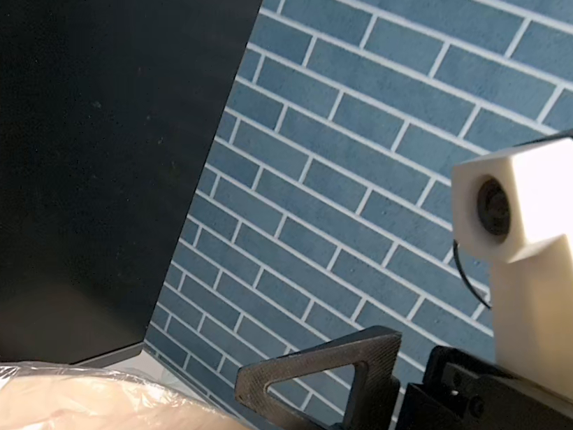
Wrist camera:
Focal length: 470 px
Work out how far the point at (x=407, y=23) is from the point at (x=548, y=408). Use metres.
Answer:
The estimated distance from the point at (x=548, y=408) to the point at (x=407, y=23) is 0.538m.
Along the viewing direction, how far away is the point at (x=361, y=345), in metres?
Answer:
The point at (x=361, y=345) has a depth from the camera of 0.203m.
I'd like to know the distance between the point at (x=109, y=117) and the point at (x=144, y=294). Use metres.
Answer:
From the point at (x=109, y=117) to the point at (x=144, y=294) it is 0.173m.
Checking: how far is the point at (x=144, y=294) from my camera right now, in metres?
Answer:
From where the picture was taken, the point at (x=144, y=294) is about 0.424m away.
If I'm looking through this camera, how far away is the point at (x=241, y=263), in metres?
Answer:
In this image, the depth of the point at (x=241, y=263) is roughly 0.725m.
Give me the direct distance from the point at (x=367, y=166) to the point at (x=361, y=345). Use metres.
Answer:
The Euclidean distance from the point at (x=367, y=166) to the point at (x=361, y=345) measures 0.459m.
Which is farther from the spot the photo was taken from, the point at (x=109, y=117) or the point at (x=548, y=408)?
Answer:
Between the point at (x=109, y=117) and the point at (x=548, y=408), the object deeper in the scene is the point at (x=109, y=117).
